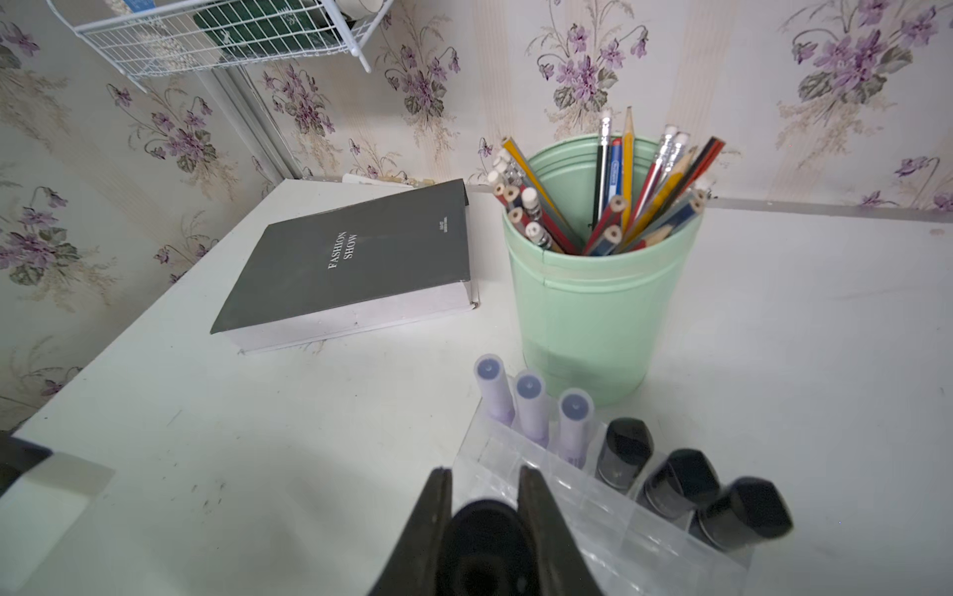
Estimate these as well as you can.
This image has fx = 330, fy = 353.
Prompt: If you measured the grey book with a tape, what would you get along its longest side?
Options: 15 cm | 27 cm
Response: 27 cm

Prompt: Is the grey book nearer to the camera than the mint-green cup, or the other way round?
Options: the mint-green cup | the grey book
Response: the mint-green cup

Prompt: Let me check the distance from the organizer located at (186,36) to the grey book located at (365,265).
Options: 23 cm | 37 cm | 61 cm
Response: 23 cm

